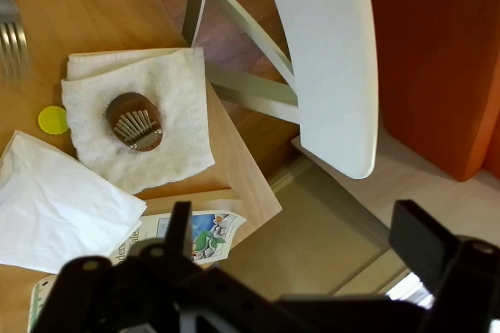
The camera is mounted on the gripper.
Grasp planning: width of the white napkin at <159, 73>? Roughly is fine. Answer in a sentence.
The true width of the white napkin at <159, 73> is 0.15 metres.
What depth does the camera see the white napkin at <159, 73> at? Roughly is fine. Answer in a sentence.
The camera sees the white napkin at <159, 73> at a depth of 0.40 metres.
